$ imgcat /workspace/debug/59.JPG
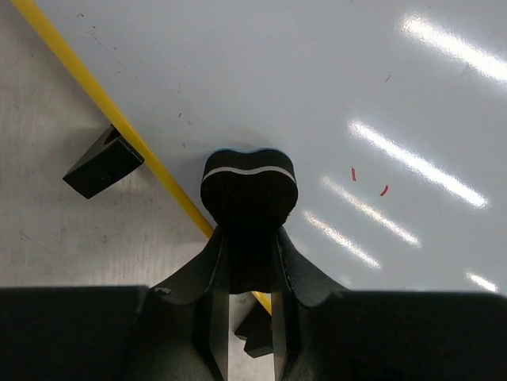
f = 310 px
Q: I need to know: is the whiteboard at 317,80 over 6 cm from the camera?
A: Yep.
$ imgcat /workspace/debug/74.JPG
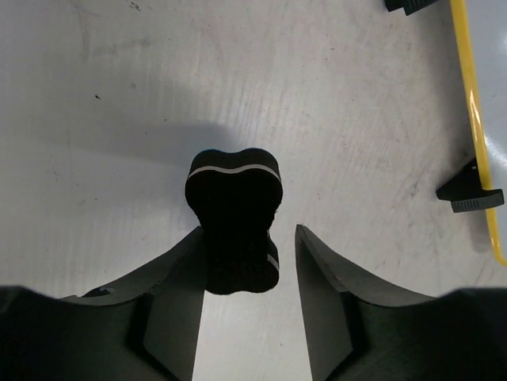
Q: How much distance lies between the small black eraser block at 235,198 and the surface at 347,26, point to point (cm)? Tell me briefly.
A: 11.5 cm
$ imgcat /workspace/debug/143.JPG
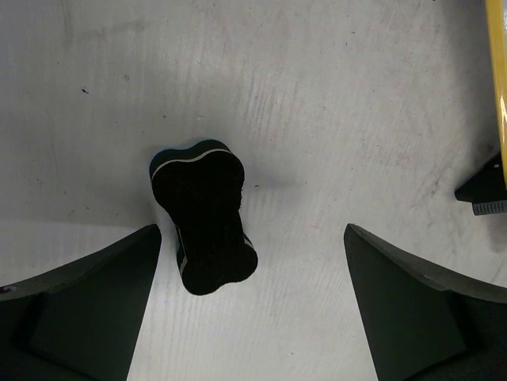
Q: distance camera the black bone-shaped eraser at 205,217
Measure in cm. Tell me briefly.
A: Looks like 13.8 cm.
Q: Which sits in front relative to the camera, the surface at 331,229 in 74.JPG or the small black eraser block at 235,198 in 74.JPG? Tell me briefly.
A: The small black eraser block at 235,198 in 74.JPG is in front.
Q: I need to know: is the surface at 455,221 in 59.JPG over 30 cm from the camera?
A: Nope.
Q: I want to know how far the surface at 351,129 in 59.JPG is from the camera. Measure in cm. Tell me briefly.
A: Approximately 13.3 cm.
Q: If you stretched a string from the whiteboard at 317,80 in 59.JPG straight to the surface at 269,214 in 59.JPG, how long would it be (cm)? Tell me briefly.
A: ~5.7 cm
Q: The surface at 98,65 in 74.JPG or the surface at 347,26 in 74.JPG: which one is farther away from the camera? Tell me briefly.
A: The surface at 347,26 in 74.JPG is further away.
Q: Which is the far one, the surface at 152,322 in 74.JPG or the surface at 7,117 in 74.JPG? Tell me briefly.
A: I think the surface at 7,117 in 74.JPG.
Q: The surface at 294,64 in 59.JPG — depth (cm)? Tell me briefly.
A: Its depth is about 12.1 cm.
